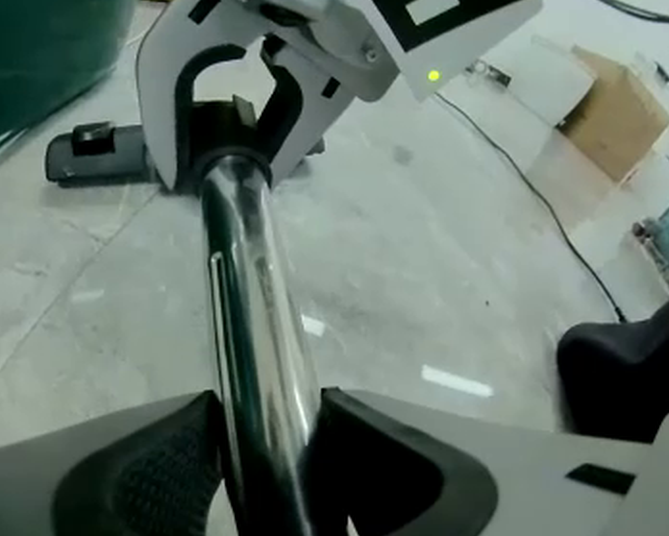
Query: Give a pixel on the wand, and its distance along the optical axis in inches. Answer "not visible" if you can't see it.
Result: (x=258, y=331), 3.9 in
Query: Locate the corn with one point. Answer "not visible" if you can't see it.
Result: not visible
